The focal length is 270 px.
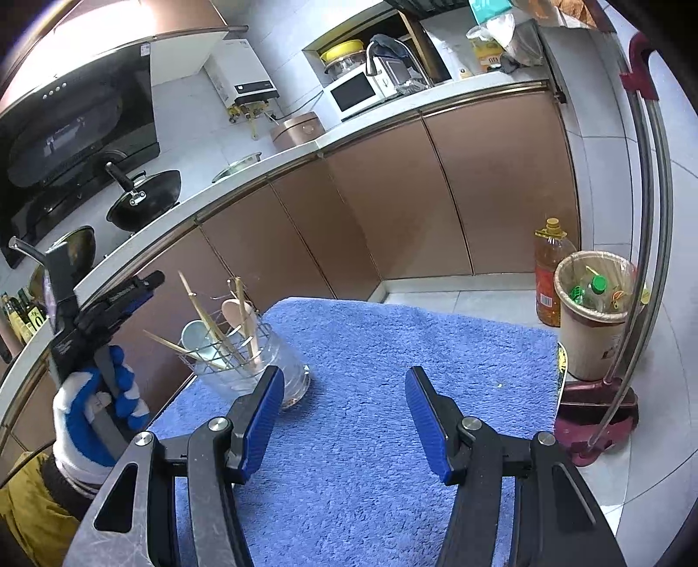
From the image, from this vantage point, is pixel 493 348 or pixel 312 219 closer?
pixel 493 348

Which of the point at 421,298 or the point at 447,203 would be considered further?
the point at 421,298

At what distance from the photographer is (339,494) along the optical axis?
20.7 cm

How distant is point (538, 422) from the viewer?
0.564ft

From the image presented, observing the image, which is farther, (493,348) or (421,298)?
(421,298)

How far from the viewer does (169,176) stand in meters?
0.693

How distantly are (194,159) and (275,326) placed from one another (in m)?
1.136

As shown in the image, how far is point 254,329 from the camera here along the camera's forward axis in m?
0.292

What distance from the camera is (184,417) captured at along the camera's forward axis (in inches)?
16.16

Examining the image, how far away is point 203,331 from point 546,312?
923mm

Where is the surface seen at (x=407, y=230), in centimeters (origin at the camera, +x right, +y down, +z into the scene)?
(24.8, -29.0, 102.5)

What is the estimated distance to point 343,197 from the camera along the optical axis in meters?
1.068

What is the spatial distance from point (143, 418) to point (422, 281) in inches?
44.43

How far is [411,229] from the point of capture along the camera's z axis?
100.6 centimetres

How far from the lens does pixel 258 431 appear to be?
0.266 feet

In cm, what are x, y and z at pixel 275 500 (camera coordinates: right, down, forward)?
(-7.4, 20.8, 22.0)

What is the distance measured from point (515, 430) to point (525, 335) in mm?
117

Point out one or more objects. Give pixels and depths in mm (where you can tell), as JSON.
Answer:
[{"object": "large oil bottle", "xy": [552, 270]}, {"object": "light wooden spoon", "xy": [237, 312], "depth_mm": 292}, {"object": "blue towel", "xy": [392, 349], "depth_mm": 338}, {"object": "lined waste bin", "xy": [595, 305]}, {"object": "clear utensil holder", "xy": [292, 369]}, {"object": "pale blue spoon", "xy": [194, 333], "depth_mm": 330}]
